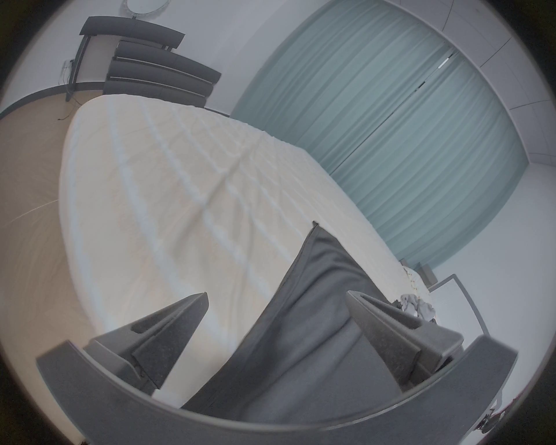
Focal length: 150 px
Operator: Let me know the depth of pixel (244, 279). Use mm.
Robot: Looks like 167 millimeters.
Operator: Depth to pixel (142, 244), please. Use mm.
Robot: 113 millimeters or so.
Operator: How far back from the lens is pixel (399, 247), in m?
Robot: 1.403 meters from the camera.
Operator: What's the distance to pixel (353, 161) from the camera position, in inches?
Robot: Depth: 54.7 inches.
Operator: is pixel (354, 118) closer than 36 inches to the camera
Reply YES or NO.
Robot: NO
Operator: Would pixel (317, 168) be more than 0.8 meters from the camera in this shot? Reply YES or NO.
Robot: YES
